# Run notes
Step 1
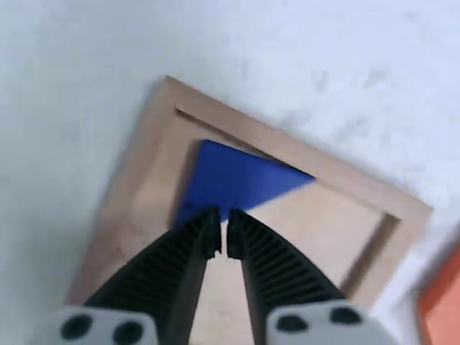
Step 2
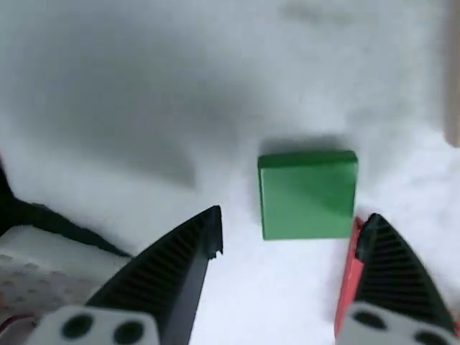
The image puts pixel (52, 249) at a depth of 14 cm.
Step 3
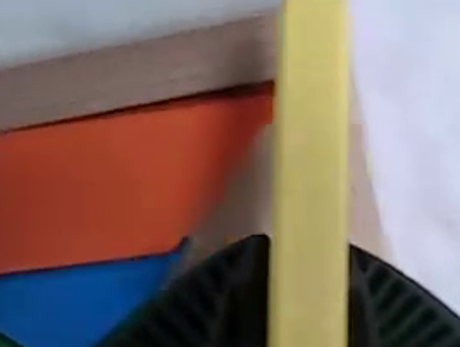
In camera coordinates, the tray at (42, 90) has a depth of 15 cm.
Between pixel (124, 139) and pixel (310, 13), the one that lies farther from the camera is pixel (124, 139).
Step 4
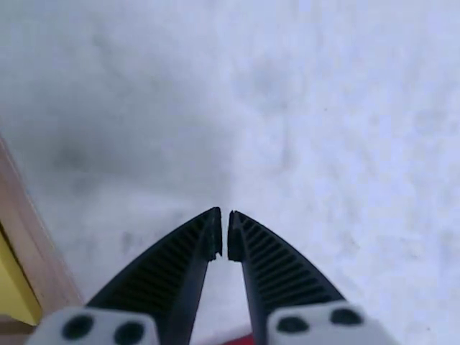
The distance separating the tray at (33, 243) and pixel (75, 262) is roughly 2 cm.
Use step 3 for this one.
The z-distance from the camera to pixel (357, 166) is 14 cm.
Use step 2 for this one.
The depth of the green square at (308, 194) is 13 cm.
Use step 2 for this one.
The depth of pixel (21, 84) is 12 cm.
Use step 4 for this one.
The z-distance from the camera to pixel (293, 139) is 12 cm.
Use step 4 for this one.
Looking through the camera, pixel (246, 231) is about 11 cm away.
